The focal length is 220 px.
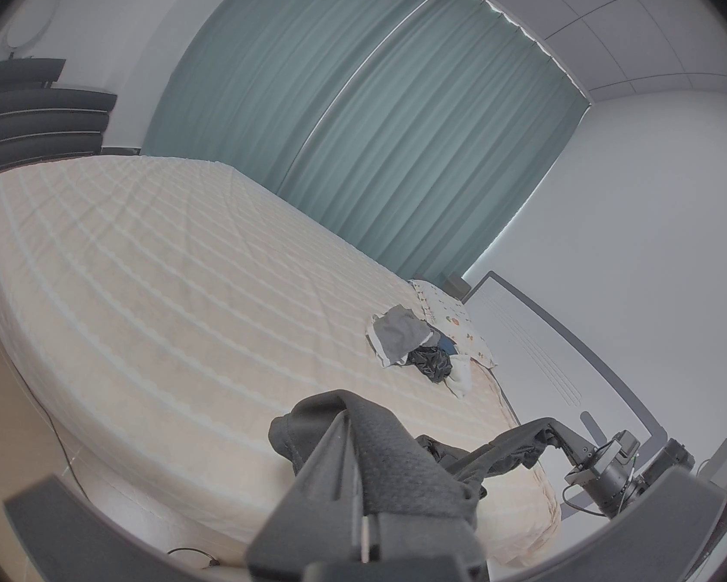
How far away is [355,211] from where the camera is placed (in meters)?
1.73

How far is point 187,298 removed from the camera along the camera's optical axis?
1.201 ft

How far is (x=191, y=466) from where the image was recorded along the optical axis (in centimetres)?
17.9

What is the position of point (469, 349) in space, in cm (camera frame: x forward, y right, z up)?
(105.9, 54.1, -29.7)

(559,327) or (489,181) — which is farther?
(489,181)

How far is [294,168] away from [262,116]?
0.53 meters

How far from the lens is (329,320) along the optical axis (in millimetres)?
617

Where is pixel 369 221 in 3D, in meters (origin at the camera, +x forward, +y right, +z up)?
(1.754, 0.044, 0.559)

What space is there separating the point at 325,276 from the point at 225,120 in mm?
1789

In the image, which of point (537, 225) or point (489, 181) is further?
point (489, 181)

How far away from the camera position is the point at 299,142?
4.935 feet

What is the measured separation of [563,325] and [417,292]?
869 mm

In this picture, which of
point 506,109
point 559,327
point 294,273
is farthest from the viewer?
point 506,109

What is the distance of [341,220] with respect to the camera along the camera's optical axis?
69.17 inches

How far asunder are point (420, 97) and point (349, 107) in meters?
0.54

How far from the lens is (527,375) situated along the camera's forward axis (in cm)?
85.7

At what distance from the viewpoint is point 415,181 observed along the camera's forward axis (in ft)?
5.29

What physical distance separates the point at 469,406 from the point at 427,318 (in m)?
0.52

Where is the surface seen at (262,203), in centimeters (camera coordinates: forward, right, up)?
(107.2, -52.7, 46.0)

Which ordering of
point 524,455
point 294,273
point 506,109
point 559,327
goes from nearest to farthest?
point 524,455, point 294,273, point 559,327, point 506,109

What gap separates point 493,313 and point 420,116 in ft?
4.94

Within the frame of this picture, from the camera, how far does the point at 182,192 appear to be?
64.6 centimetres
